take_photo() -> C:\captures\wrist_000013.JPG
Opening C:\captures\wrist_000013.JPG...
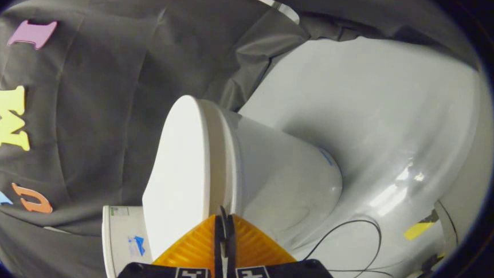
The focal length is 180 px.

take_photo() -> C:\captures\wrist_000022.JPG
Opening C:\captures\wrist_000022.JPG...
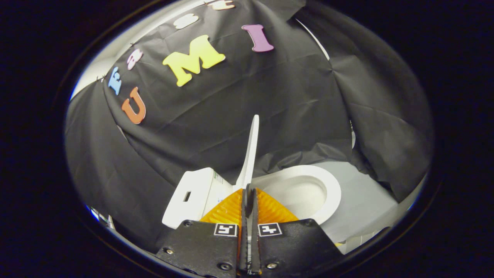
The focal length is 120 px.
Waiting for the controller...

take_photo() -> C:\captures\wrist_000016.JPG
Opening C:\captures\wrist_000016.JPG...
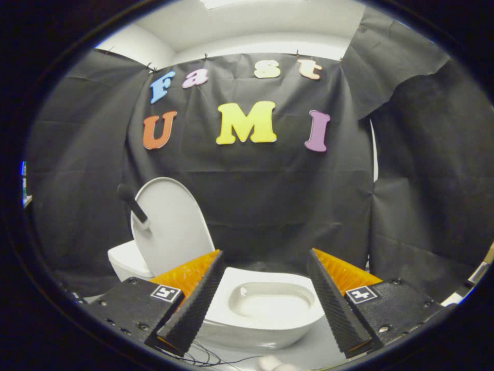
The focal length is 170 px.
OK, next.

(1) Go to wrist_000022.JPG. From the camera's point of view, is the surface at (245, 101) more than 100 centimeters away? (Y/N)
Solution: N.
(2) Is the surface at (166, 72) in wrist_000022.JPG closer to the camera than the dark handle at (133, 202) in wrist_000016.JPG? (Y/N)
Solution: N.
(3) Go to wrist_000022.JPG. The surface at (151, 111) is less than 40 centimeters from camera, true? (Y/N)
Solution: N.
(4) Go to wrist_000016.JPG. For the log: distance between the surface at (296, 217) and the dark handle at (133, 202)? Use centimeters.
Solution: Approx. 87.1 centimeters.
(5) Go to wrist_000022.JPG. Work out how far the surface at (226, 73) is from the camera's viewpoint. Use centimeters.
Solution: Approx. 59.3 centimeters.
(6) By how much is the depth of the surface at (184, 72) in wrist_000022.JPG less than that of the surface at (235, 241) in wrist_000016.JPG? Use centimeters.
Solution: 50.2 centimeters.
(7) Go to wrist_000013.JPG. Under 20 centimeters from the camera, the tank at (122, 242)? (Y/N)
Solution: N.
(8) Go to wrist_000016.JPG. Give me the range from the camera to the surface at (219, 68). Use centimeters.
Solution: Approx. 92.9 centimeters.
